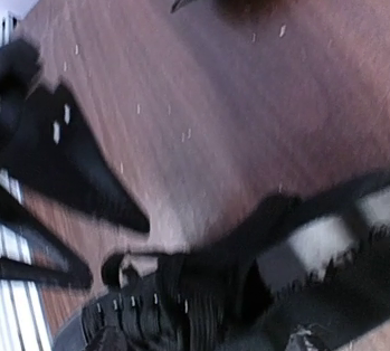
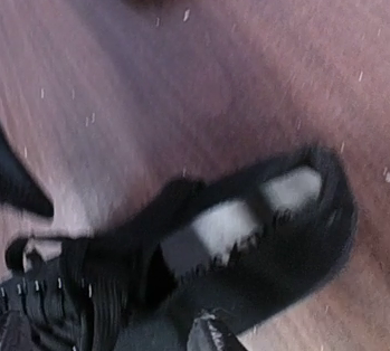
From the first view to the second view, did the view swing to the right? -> Yes
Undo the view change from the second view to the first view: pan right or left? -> Right
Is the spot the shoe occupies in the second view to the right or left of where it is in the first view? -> Left
